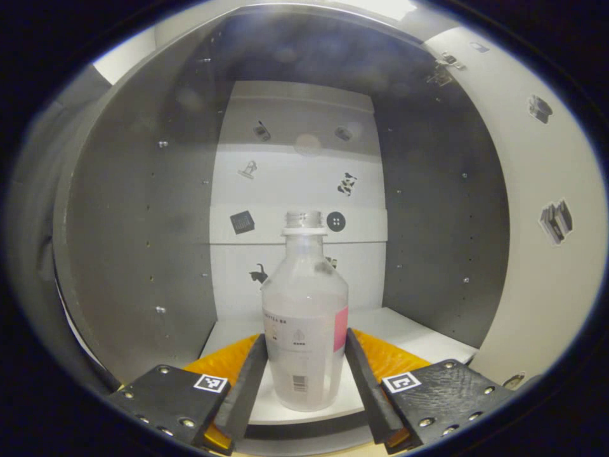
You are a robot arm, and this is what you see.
<question>How far from the camera would you say the spot at pixel (256,330) is?</question>
<answer>30.7cm from the camera.</answer>
<question>How far from the camera would you say the spot at pixel (351,308) is?</question>
<answer>39.9cm from the camera.</answer>
<question>How far from the camera would you say the spot at pixel (339,109) is?</question>
<answer>43.5cm from the camera.</answer>
